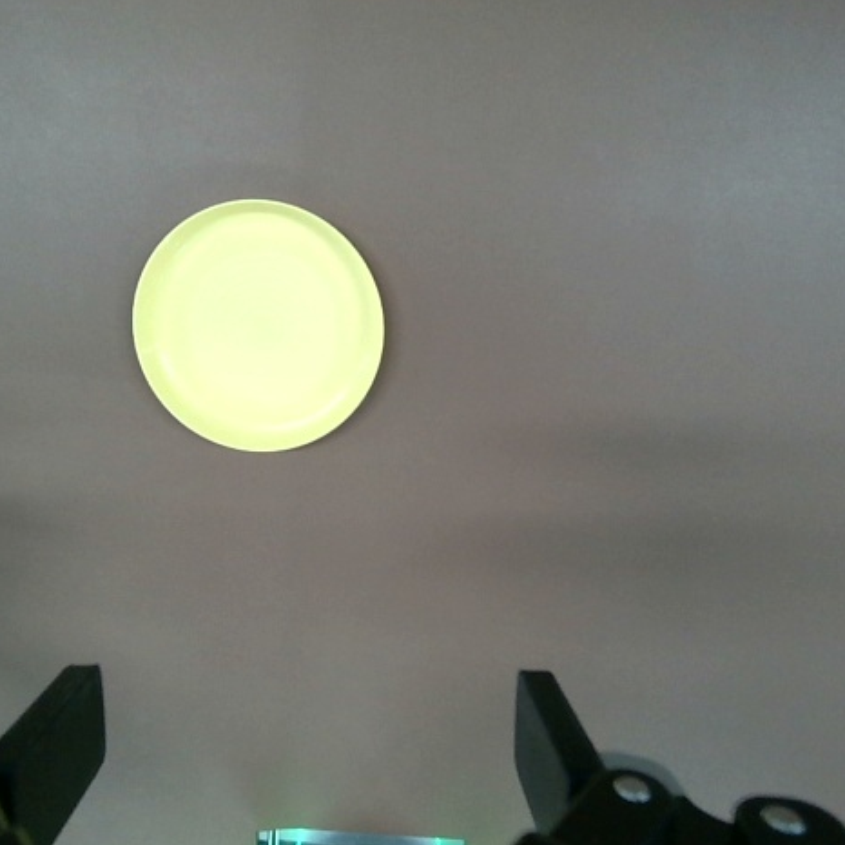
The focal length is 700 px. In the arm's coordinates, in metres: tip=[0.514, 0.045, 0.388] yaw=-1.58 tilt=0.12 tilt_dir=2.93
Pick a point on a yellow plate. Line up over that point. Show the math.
Yellow plate: pixel (258, 327)
Going straight down, the gripper lands at: (355, 398)
Gap right in the image: about -0.072 m
Gap up in the image: about 0.053 m
Image right, in the arm's axes = (cos(yaw), sin(yaw)) = (cos(-1.58), sin(-1.58)) = (-0.009, -1.000)
Image up, in the arm's axes = (-sin(yaw), cos(yaw)) = (1.000, -0.009)
Move = gap right * image right + gap up * image up = -0.072 * (-0.009, -1.000) + 0.053 * (1.000, -0.009) = (0.054, 0.072) m
New position = tip + move = (0.514, 0.045) + (0.054, 0.072) = (0.568, 0.117) m
Length of the move = sqrt(0.054^2 + 0.072^2) = 0.090 m
Lined up to begin with (within 0.02 m)? 0.090 >= 0.02, so no
